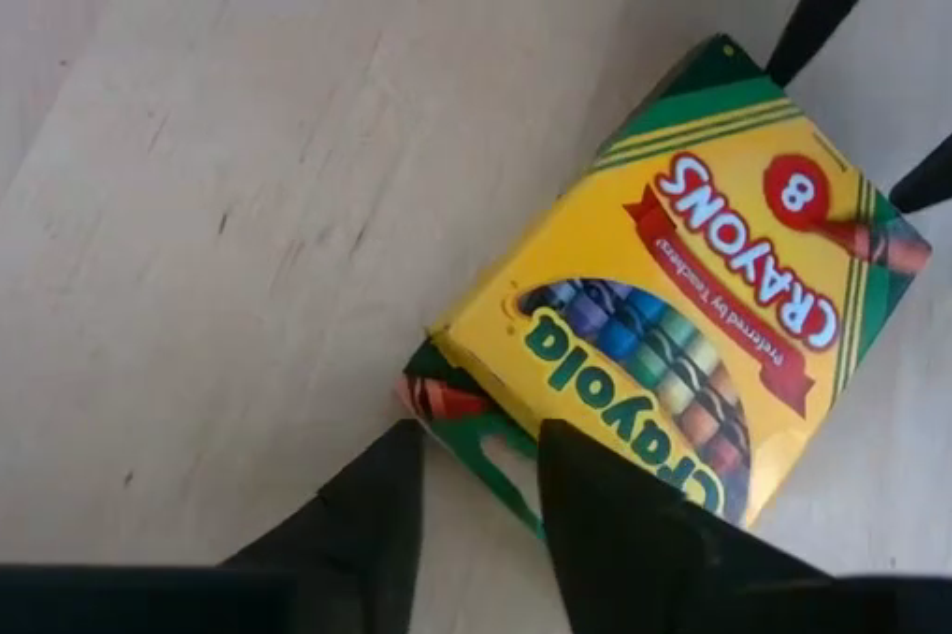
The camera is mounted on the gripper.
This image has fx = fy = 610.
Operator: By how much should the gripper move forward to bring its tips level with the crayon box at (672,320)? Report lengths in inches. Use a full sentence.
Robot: In the pointing direction, the distance still to close between the jaws and the crayon box at (672,320) is 0.6 in.
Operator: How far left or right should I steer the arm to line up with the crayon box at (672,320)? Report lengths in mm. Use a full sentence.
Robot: In the left-right direction, the crayon box at (672,320) is displaced from the claw by 38 mm to the right.
